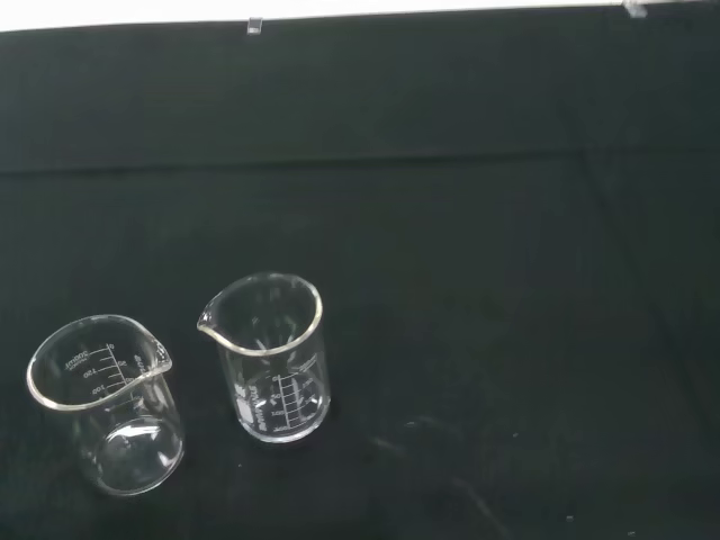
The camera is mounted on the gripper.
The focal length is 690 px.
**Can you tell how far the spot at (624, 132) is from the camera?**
approx. 27 inches

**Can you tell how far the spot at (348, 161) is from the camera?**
approx. 27 inches

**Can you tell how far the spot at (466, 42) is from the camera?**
approx. 33 inches

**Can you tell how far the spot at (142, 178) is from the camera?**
approx. 26 inches

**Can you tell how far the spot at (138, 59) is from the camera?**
approx. 33 inches

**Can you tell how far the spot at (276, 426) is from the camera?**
approx. 17 inches

